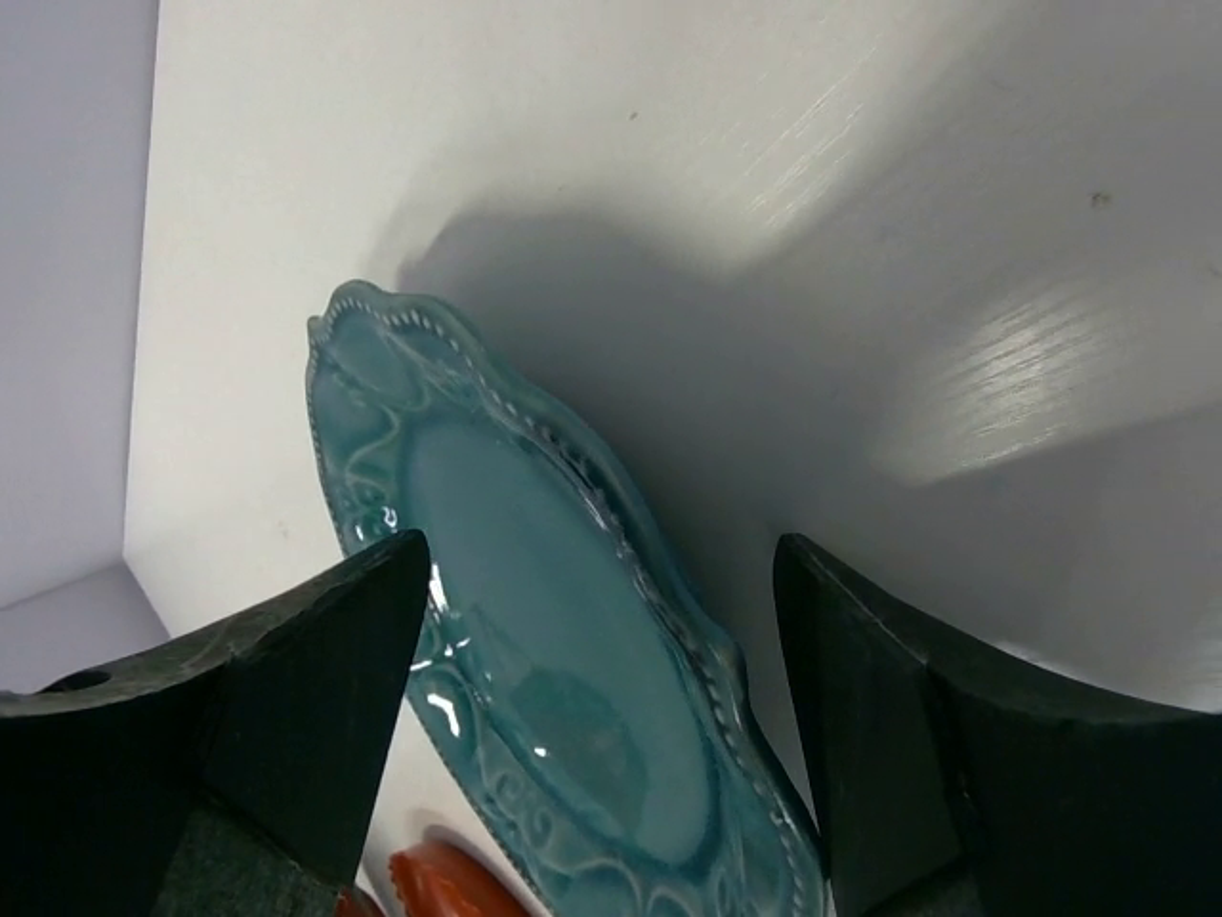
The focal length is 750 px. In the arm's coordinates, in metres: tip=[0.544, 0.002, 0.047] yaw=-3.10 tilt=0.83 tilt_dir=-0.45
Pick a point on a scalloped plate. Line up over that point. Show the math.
Scalloped plate: pixel (579, 692)
Spot straight below the gripper: (609, 543)
Error right in the image ≈ -0.014 m
Error up in the image ≈ -0.055 m
Image right, in the arm's axes = (cos(yaw), sin(yaw)) = (cos(-3.10), sin(-3.10)) = (-0.999, -0.042)
Image up, in the arm's axes = (-sin(yaw), cos(yaw)) = (0.042, -0.999)
Move = error right * image right + error up * image up = -0.014 * (-0.999, -0.042) + (-0.055) * (0.042, -0.999) = (0.012, 0.056) m
Target = tip + move = (0.544, 0.002) + (0.012, 0.056) = (0.556, 0.058) m
Distance to move = sqrt(0.012^2 + 0.056^2) = 0.057 m
Lined up already (within 0.02 m)? 0.057 >= 0.02, so no
